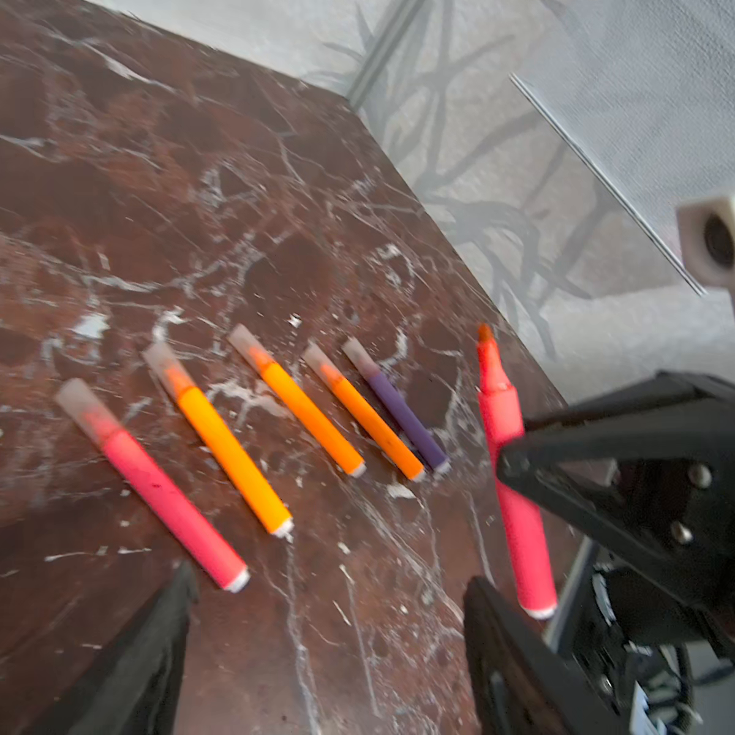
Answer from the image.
Do your fingertips sit right of the red-pink pen seen at 497,394? Answer: no
In camera depth, does carrying the purple pen seen at 420,437 to the translucent pen cap seen at 77,399 take it farther from the lens or closer to the lens? Answer: closer
On the image's horizontal axis, does the translucent pen cap seen at 77,399 fall left or right of the purple pen seen at 420,437? Answer: left
